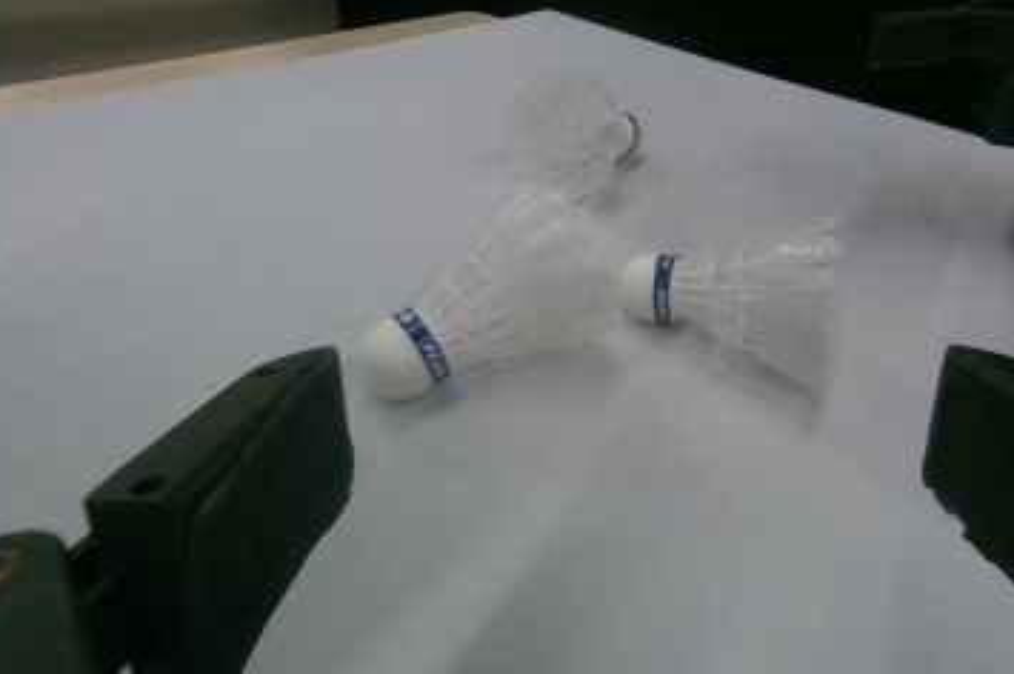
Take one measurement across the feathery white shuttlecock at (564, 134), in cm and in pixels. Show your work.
True size ≈ 6.4 cm
Edge pixels: (522, 92), (609, 179)
Size in pixels = sqrt((609 - 522)^2 + (179 - 92)^2) = 123 px
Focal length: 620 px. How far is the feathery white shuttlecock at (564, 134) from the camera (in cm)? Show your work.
Distance from the camera = focal length * true size / size in pixels = 620 * 6.4 / 123 = 32.3 cm
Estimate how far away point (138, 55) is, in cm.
120.6
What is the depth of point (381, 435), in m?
0.189
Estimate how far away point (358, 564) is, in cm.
15.7
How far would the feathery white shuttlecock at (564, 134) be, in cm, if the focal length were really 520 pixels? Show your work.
Distance from the camera = focal length * true size / size in pixels = 520 * 6.4 / 123 = 27.1 cm
